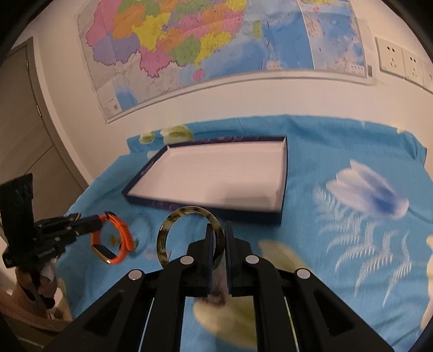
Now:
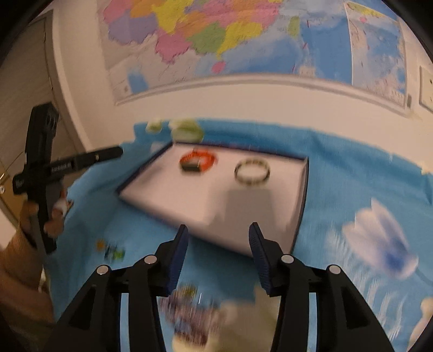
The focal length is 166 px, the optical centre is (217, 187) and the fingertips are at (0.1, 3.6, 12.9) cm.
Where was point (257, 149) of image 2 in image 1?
[241, 139]
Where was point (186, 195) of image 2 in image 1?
[187, 185]
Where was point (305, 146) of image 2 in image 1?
[283, 128]
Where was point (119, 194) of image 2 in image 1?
[126, 195]
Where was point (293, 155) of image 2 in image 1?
[273, 137]
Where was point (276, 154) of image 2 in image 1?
[258, 139]
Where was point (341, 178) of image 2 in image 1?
[319, 148]
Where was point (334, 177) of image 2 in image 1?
[312, 148]
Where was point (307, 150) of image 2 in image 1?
[285, 132]
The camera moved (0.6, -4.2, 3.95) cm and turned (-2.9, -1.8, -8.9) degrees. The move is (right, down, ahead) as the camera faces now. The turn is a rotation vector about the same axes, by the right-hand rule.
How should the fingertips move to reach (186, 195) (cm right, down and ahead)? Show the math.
In image 1: (187, 185)
Lens distortion: small
Corrected for the turn = (187, 185) rotated by (2.9, 1.8, 8.9) degrees = (194, 172)
Disparity in y = 172 - 195 = -23 px
Pixels from centre = 172 - 187 = -15 px
Depth = (focal length * move down - pixels from centre * move ahead) / disparity = (166 * (-4.2) - (-15) * 3.95) / (-23) = (-697.2 - (-59.25)) / (-23) = -637.95 / (-23) = 27.7 cm
Right of the camera = (x - centre x) * depth / focal length = (186 - 217) * 27.7 / 166 = -5.2 cm
Down from the camera = (y - centre y) * depth / focal length = (195 - 187) * 27.7 / 166 = 1.3 cm
Offset = (right, down, depth) - fingertips = (-5.2, 1.3, 27.7) - (0.1, 3.6, 12.9) = (-5.3, -2.3, 14.8) cm
If I closed now, would that point be between the fingertips? no
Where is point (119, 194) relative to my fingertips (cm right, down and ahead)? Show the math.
In image 1: (126, 195)
Lens distortion: too large to triangulate
Estimated depth ~ 26.5 cm
Right of the camera ~ -17.8 cm
Down from the camera ~ 1.3 cm
Offset = (right, down, depth) - fingertips = (-17.8, 1.3, 26.5) - (0.1, 3.6, 12.9) = (-17.9, -2.3, 13.6) cm
If I closed now, would that point be between the fingertips? no
